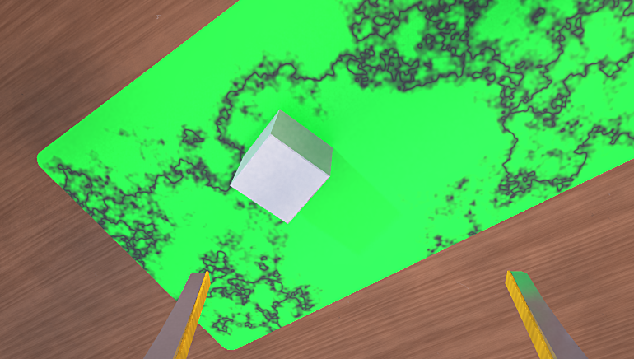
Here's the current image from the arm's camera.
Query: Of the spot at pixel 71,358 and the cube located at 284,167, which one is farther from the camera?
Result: The spot at pixel 71,358
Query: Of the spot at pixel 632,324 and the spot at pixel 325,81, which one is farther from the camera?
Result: The spot at pixel 632,324
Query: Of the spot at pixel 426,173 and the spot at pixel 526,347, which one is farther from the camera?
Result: The spot at pixel 526,347
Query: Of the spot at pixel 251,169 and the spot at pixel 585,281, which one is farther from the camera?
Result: The spot at pixel 585,281
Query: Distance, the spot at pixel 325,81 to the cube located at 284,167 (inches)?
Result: ~3.0 inches
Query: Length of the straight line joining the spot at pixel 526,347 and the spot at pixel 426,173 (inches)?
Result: ~9.0 inches
